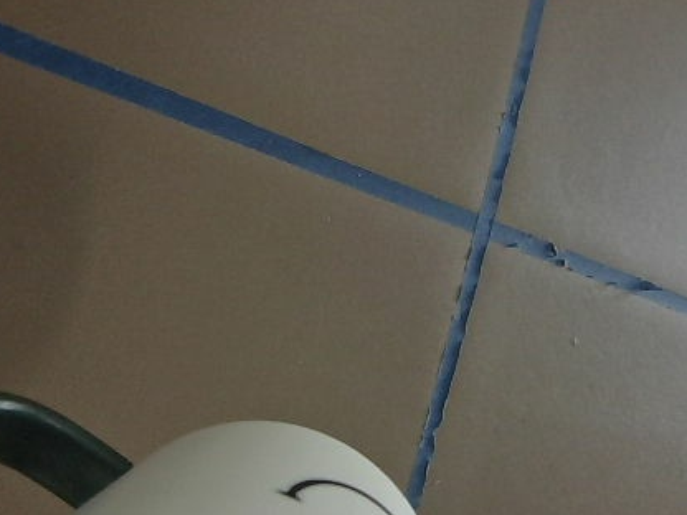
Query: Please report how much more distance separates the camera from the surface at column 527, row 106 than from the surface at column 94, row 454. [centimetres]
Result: 23.5 cm
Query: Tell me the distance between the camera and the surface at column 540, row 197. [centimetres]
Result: 42.3 cm
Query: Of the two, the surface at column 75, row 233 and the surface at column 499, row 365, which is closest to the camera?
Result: the surface at column 75, row 233
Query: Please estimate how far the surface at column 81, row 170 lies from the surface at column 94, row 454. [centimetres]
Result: 16.3 cm
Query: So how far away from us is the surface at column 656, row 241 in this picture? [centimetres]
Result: 45.7 cm
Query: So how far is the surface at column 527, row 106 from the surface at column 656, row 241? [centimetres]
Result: 11.9 cm
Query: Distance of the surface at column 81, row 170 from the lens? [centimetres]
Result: 32.0 cm
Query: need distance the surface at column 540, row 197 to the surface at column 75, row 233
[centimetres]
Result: 23.1 cm
